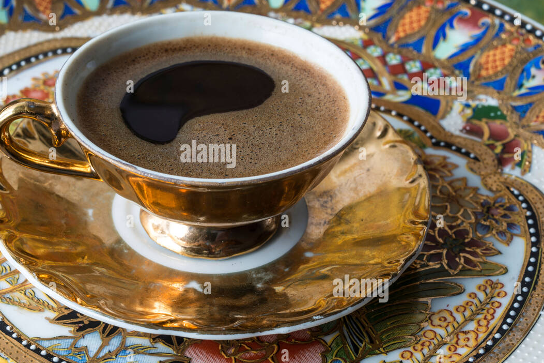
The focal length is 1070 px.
Query: So how far away from us is the gold saucer located at (201, 298) in this picture?
A. 5.1 in B. 2.5 in C. 10.5 in D. 21.4 in
Result: C
Query: farther from camera: the surface at (482, 288) than the surface at (464, 23)?
A. No B. Yes
Result: A
Query: Estimate how far from the lens the porcelain coffee cup located at (188, 194) is.
A. 2.9 in B. 5.4 in C. 1.6 in D. 10.0 in
Result: D
Query: What depth would a depth sensor at the camera report for the surface at (9, 241)?
A. 6.2 in B. 10.7 in
Result: B
Query: Can you tell how far the surface at (169, 349) is from the camera?
A. 5.8 in B. 10.4 in
Result: B
Query: What distance is there between the gold saucer located at (201, 298) and the porcelain coffee cup located at (188, 194)?
A. 2.3 in B. 1.1 in
Result: B
